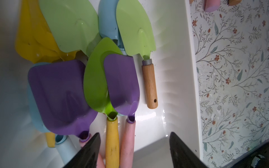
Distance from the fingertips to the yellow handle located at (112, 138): 0.065 m.
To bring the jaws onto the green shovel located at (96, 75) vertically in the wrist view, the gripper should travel 0.041 m up.
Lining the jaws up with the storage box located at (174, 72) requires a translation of 0.071 m to the right and 0.029 m up.
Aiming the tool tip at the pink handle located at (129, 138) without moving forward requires 0.009 m to the left and 0.055 m down.
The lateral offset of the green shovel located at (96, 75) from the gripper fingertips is 0.051 m to the left.
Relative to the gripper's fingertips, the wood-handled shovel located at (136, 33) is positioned 0.004 m to the right, 0.087 m up and 0.108 m forward.
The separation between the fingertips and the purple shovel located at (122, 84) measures 0.064 m.
